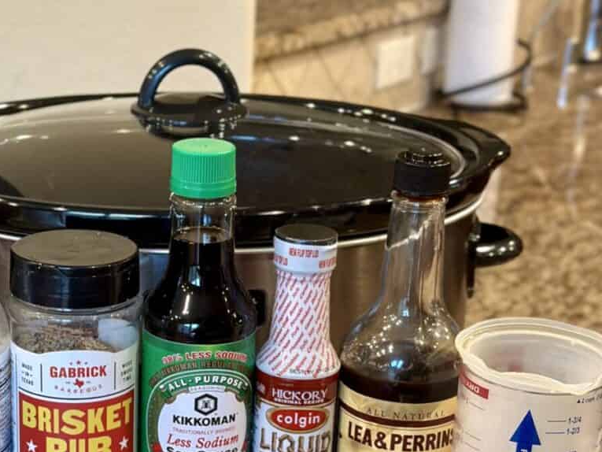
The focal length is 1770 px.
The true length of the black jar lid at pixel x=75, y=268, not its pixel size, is 6.2 cm.
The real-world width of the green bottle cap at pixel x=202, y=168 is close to 3.1 cm.
